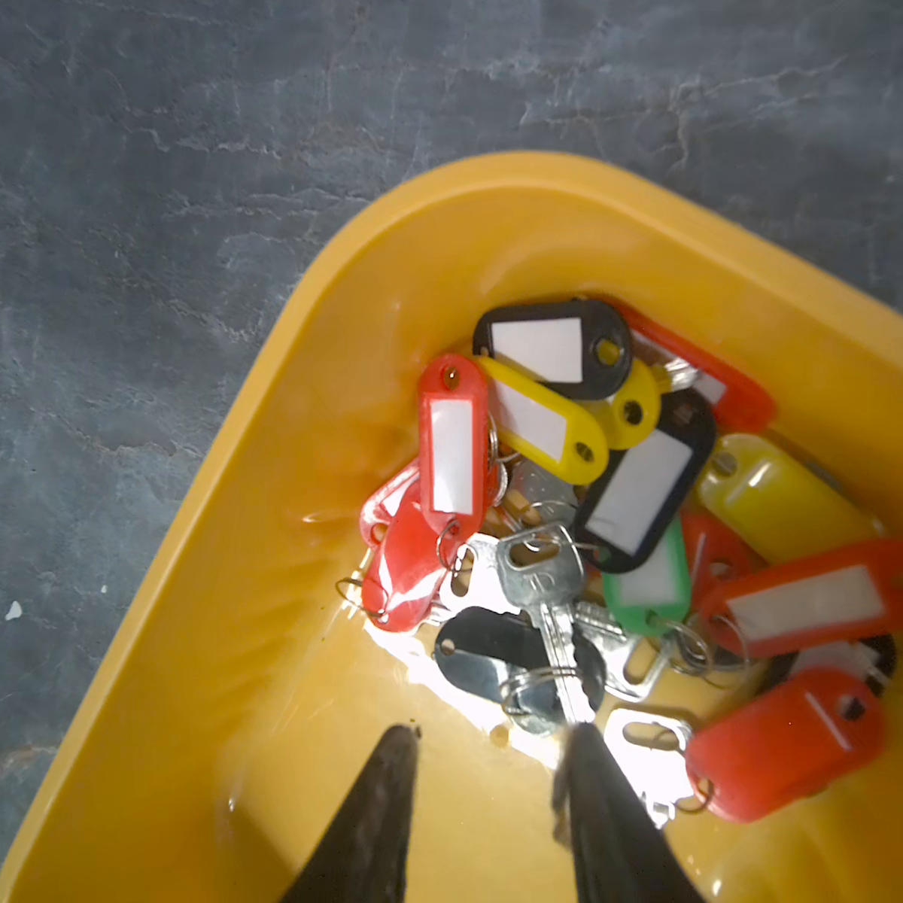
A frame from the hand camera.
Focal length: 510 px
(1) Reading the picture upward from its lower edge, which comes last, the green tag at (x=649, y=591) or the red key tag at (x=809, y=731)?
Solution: the green tag
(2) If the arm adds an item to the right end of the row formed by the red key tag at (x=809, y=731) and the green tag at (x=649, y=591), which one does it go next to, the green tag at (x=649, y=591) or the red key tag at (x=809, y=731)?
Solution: the red key tag
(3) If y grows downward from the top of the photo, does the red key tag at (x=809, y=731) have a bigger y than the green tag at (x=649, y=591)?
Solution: yes
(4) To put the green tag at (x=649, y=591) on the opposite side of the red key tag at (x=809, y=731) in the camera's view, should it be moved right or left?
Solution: right
